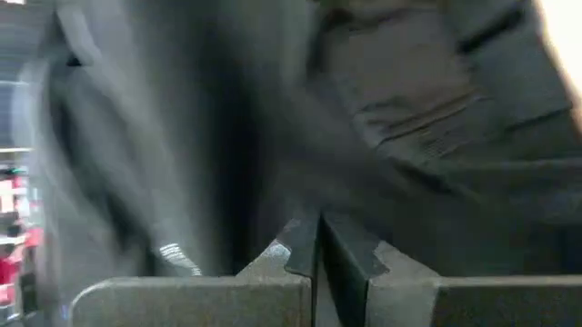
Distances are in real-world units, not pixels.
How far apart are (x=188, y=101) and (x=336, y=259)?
108 mm

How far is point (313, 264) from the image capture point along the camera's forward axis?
2.50 inches

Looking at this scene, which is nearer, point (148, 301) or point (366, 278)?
point (148, 301)

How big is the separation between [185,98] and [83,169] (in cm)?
10.3

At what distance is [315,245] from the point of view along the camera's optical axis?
0.237ft

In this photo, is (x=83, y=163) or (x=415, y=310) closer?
(x=415, y=310)

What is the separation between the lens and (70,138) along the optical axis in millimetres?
191

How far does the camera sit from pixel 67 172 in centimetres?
19.2

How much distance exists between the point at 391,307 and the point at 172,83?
0.14m

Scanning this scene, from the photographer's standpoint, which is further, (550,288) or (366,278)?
(366,278)

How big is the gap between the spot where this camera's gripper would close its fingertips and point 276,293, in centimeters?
7.6

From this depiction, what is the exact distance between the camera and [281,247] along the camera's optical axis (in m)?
0.07

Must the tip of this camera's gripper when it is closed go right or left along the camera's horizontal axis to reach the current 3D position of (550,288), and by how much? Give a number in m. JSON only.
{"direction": "right", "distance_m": 0.021}

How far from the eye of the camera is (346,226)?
0.273 feet

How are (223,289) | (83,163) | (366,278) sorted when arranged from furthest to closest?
1. (83,163)
2. (366,278)
3. (223,289)

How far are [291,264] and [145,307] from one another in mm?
32

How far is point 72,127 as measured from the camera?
0.19 meters

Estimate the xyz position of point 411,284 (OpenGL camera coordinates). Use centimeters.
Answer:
(1.7, -1.7, -4.3)

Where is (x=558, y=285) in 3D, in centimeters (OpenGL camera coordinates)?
(3.2, -1.4, -3.5)

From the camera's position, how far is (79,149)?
0.19 meters

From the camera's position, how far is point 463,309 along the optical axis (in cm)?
3.6

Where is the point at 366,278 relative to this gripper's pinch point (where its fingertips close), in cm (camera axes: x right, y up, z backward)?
(0.4, -0.3, 5.1)

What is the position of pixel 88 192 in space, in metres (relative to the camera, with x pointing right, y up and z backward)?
(-0.134, -0.017, -0.191)

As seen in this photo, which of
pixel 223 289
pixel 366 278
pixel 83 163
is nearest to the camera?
pixel 223 289

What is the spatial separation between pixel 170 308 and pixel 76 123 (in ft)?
0.67

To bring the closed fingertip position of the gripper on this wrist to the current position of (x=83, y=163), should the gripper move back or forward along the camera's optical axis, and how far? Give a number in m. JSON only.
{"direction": "forward", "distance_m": 0.081}
